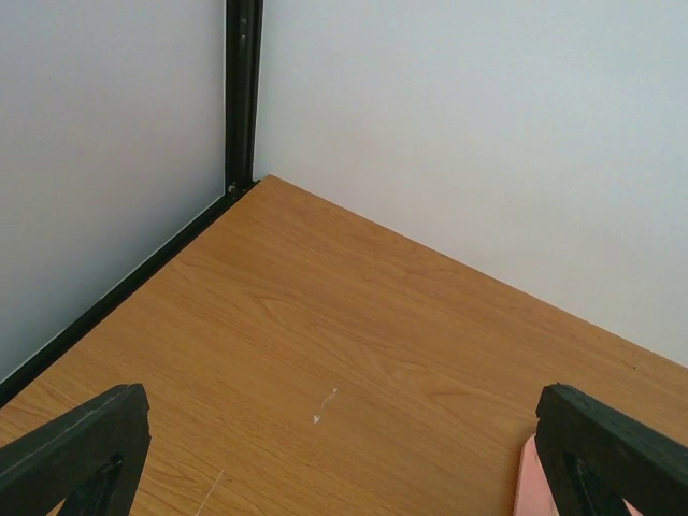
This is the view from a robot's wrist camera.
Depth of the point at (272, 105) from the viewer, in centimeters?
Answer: 54 cm
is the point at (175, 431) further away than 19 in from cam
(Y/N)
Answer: N
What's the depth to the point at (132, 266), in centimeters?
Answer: 50 cm
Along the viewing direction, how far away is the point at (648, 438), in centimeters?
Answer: 7 cm
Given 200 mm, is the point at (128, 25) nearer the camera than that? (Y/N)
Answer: N
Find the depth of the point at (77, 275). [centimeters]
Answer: 43 cm
